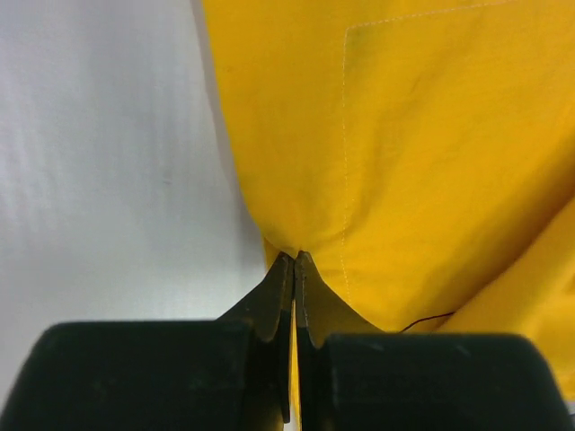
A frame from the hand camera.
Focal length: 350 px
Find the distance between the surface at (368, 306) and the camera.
18.9 cm
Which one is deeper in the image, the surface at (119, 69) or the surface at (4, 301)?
The surface at (4, 301)
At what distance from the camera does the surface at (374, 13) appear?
11.3 cm
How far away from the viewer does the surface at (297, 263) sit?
12.9 cm
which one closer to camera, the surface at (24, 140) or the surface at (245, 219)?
The surface at (24, 140)
